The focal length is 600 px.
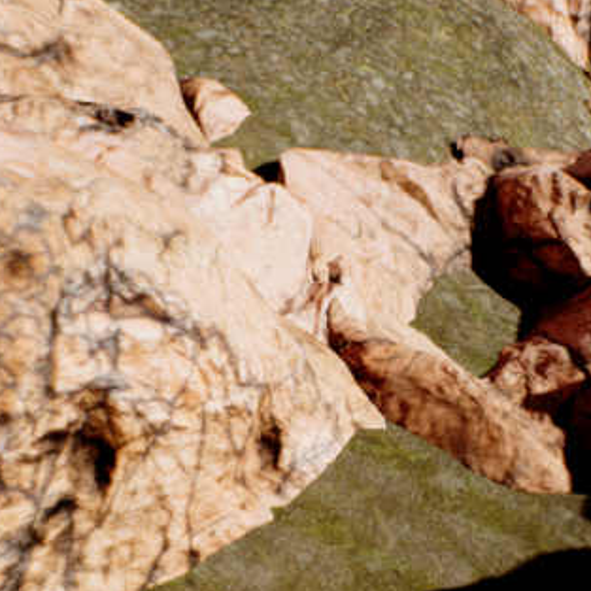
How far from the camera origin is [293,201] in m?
18.2

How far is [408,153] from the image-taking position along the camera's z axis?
28.7 metres

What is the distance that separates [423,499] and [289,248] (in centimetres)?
824

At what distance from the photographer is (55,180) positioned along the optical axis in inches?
448

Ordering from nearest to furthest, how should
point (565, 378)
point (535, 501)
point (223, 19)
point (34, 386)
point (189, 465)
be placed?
point (34, 386) < point (189, 465) < point (535, 501) < point (565, 378) < point (223, 19)

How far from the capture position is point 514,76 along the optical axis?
40085 millimetres

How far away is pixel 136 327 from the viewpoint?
10.7m

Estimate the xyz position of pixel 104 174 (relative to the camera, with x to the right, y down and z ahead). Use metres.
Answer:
(-3.56, -2.21, 12.75)

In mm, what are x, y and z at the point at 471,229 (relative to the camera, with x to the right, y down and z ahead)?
(7494, -2674, 25216)

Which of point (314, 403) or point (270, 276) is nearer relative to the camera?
point (314, 403)

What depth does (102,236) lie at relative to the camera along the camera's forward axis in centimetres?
1070

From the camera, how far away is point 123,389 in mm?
10388

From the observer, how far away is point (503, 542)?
1306 cm

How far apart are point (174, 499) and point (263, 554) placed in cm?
237

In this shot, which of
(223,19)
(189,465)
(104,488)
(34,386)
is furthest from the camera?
(223,19)

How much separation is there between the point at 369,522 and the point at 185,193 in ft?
31.4

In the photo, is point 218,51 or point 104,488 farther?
point 218,51

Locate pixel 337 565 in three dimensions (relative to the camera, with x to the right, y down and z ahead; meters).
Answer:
(0.90, 5.80, 12.27)

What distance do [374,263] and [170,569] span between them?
13.2 meters

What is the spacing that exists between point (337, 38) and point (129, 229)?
2758 cm

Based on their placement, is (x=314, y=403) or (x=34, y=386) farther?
(x=314, y=403)

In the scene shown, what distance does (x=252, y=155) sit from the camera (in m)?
24.4

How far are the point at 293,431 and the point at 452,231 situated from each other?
13.9 meters
